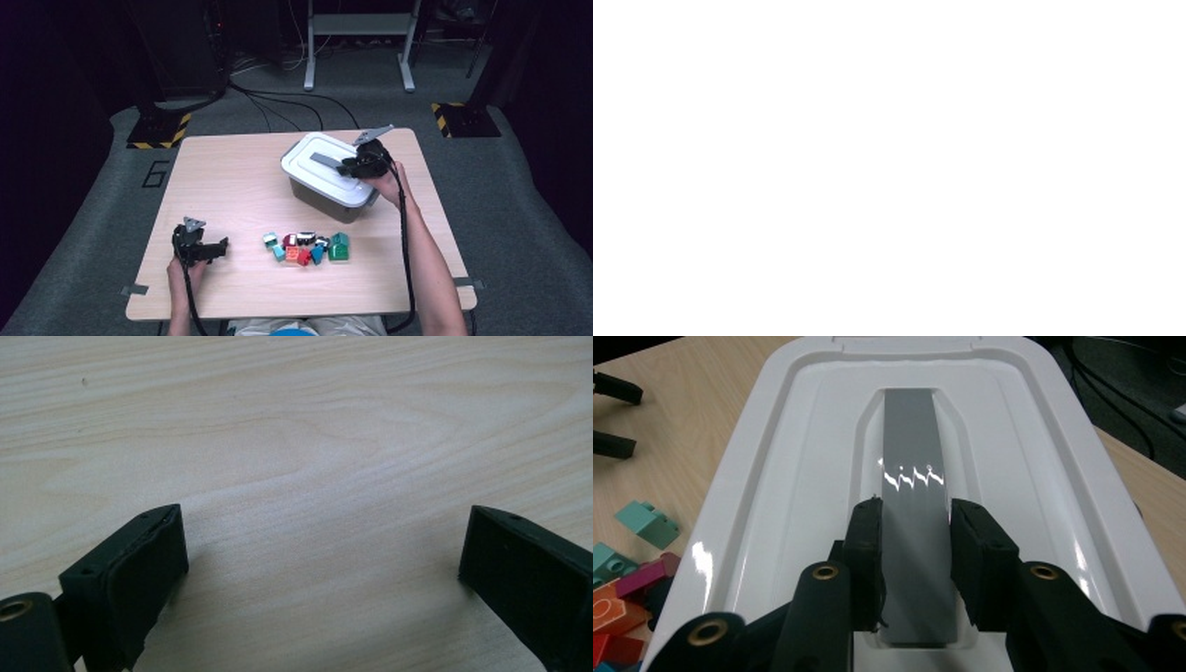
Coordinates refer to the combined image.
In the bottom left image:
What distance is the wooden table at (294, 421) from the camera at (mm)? The camera is 130 mm from the wooden table at (294, 421).
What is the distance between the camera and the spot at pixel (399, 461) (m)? The depth is 0.121 m.
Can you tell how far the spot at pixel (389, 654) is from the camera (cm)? That's 9.0 cm.
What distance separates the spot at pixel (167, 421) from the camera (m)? 0.130 m.
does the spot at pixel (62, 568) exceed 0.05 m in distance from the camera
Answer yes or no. Yes
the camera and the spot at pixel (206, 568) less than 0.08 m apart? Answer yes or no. No
